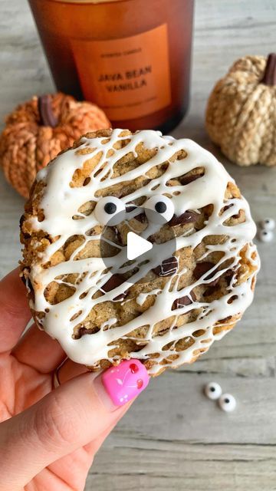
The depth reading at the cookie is 28.8 cm.
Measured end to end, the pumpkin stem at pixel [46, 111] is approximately 1.9 cm.
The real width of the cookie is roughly 9.2 cm.
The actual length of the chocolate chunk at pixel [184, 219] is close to 1.1 cm.
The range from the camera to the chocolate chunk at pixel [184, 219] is 28.4 cm.
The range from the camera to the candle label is 41.2 cm.
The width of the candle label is 5.1 cm.
